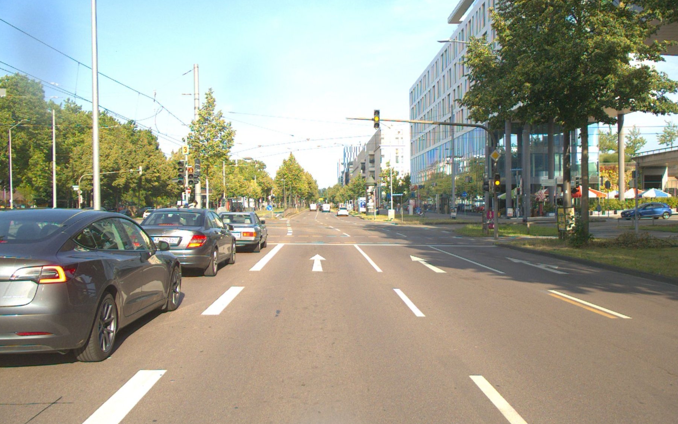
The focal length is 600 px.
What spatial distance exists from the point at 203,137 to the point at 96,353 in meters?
26.3

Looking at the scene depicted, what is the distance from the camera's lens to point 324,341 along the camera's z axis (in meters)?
6.98

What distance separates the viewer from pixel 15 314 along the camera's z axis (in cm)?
482

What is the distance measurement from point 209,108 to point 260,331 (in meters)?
25.8

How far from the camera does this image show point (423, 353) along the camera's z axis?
6351 mm

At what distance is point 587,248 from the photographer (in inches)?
812

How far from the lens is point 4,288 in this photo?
514 centimetres

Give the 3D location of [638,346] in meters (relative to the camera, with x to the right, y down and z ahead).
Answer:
(3.44, 1.46, 6.87)

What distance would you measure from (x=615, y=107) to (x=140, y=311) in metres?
17.8

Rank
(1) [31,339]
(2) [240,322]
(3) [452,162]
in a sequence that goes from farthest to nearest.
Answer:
(3) [452,162]
(2) [240,322]
(1) [31,339]

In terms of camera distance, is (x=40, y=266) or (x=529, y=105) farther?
(x=529, y=105)

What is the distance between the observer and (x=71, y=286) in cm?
534

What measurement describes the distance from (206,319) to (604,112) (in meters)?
20.7

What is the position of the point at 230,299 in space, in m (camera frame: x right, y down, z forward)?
(-1.79, 1.38, 10.03)

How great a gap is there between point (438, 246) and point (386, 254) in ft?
17.6

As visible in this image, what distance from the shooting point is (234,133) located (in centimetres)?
3171

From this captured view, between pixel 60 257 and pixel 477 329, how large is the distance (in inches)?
194

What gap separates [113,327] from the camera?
619 cm

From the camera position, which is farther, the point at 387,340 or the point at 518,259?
the point at 518,259

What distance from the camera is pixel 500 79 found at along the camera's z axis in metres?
22.7

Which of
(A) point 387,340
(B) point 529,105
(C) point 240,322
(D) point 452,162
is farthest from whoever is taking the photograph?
(D) point 452,162

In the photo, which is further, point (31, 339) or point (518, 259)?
point (518, 259)

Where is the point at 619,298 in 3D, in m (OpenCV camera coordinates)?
(4.90, 1.44, 10.46)
